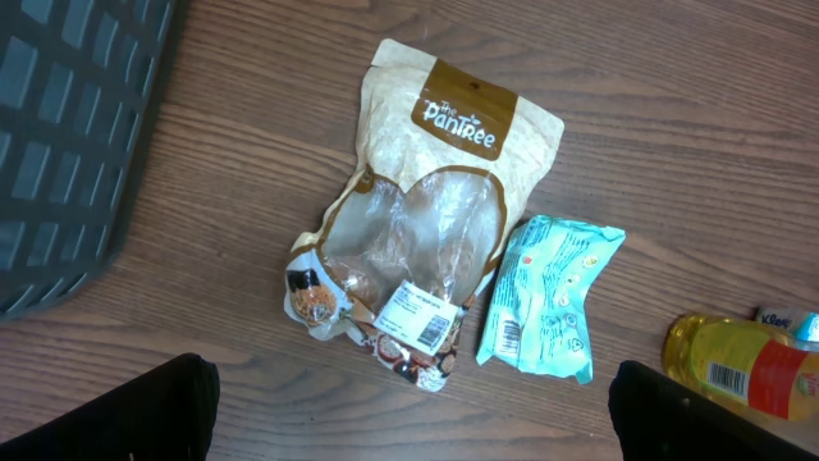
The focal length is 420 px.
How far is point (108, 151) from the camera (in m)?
0.233
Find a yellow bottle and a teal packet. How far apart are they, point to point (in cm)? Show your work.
Yellow bottle: pixel (742, 365), depth ≈ 26.8 cm
Teal packet: pixel (550, 301), depth ≈ 29.8 cm
Gap across the image ≈ 12.2 cm
Depth gap = 29.8 − 26.8 = 3.0 cm
Total distance = √(gap across the image² + depth gap²) = √(12.2² + 3.0²) = 12.6 cm
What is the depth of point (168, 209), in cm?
30.1
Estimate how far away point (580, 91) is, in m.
0.331
